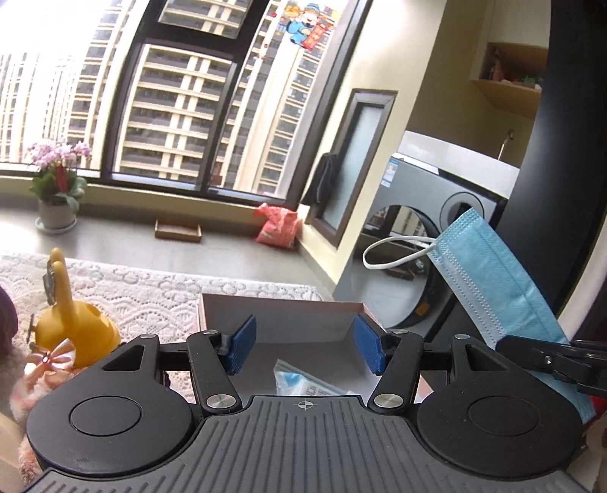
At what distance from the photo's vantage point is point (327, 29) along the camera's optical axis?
1.571 metres

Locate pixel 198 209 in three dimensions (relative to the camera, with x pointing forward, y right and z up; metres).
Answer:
(1.740, -0.685, 0.256)

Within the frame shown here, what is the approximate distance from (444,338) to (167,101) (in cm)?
189.7

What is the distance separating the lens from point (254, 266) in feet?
5.266

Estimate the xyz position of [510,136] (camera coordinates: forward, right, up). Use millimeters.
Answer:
(1115, 1082, 588)

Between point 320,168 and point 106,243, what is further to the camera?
point 320,168

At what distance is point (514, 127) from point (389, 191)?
101.7cm

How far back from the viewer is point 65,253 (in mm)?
1028

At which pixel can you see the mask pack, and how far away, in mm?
(304, 381), 226 mm

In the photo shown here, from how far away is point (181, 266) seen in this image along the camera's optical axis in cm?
134.6

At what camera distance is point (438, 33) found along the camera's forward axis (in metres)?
1.017

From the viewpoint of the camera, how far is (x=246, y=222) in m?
1.919

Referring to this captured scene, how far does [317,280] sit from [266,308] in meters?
1.404

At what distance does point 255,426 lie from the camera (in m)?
0.048

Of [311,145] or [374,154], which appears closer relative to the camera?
[374,154]

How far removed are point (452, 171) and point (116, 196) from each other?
1802mm

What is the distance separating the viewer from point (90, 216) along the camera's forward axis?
137.7 centimetres

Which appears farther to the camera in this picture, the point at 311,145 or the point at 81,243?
the point at 311,145

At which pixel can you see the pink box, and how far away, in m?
[281, 317], 0.298 m

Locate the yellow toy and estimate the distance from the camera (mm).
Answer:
[72,322], 159 mm
